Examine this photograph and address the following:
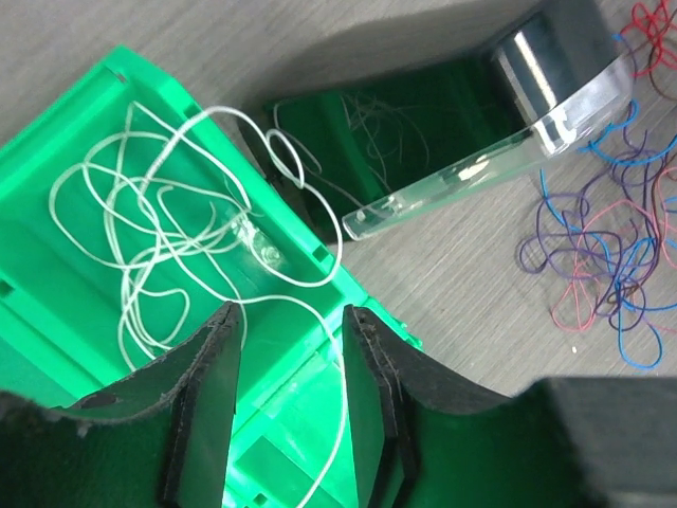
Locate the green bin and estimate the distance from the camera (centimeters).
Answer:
(6, 201), 21.4 centimeters

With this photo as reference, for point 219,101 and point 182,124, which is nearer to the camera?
point 182,124

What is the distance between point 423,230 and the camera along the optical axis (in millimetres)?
333

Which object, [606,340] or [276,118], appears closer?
[276,118]

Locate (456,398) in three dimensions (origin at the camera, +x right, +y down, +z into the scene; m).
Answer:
(0.018, 0.022, 0.072)

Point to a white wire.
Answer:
[165, 233]

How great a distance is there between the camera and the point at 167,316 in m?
0.279

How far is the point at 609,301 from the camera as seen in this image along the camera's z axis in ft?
1.295

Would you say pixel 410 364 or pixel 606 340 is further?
pixel 606 340

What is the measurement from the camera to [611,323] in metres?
0.397

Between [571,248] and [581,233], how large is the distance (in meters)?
0.014

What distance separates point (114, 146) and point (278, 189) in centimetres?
9.8

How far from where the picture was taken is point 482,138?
0.132 metres

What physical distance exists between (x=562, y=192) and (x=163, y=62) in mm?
304

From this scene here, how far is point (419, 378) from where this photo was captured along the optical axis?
3.32 inches

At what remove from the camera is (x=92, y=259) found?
0.857ft

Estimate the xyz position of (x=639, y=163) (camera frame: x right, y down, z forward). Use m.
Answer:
(0.245, -0.074, 0.387)

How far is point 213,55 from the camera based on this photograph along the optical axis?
274 millimetres

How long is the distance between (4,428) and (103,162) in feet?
0.855
